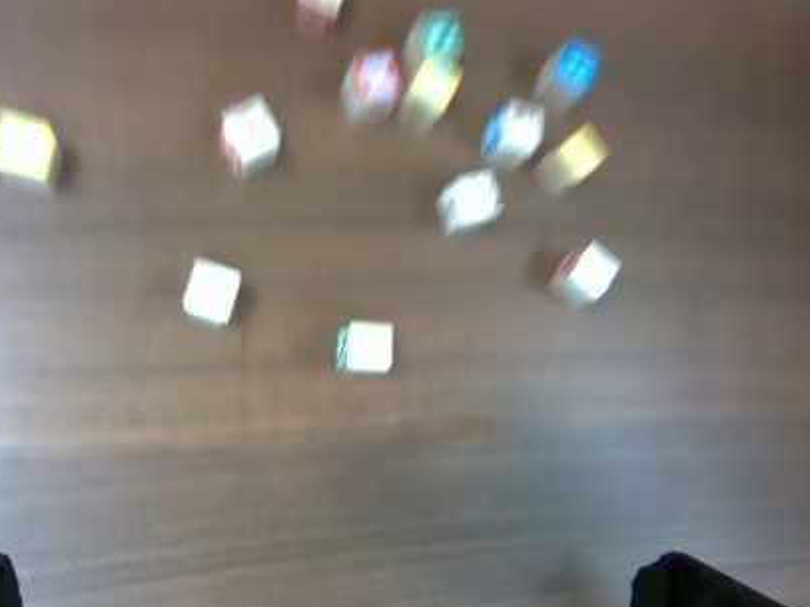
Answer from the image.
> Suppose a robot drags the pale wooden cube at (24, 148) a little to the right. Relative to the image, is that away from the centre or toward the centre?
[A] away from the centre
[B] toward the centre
B
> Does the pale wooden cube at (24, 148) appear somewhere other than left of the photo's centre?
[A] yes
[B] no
B
